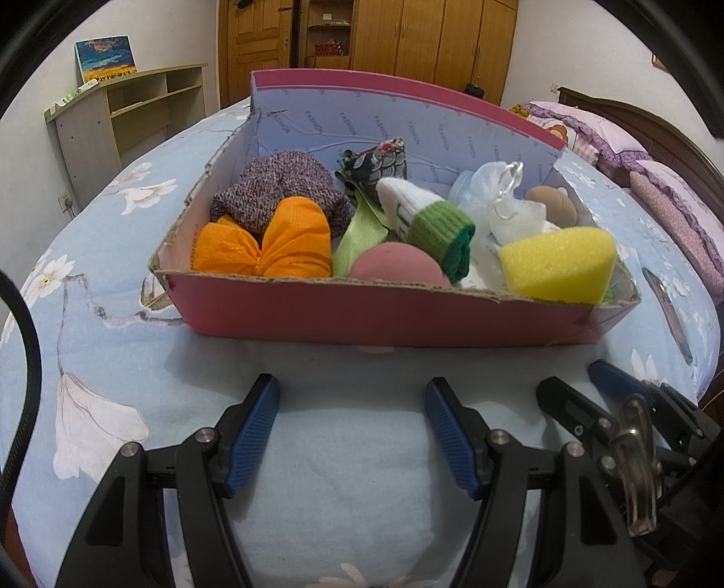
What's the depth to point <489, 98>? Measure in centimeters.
199.8 cm
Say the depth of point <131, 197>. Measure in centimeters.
18.6 cm
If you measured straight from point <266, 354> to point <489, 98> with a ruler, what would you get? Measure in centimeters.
328.2 cm
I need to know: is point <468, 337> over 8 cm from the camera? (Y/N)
Y
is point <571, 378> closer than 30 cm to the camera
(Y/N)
Y
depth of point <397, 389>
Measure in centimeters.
11.4 cm
